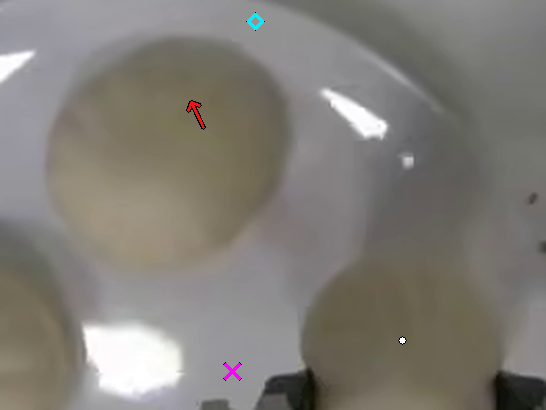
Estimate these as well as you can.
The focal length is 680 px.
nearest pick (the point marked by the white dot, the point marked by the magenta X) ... The point marked by the white dot
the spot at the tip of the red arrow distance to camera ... 26.0 cm
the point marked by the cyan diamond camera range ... 25.7 cm
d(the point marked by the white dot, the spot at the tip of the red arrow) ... 11.7 cm
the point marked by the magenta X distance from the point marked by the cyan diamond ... 13.8 cm
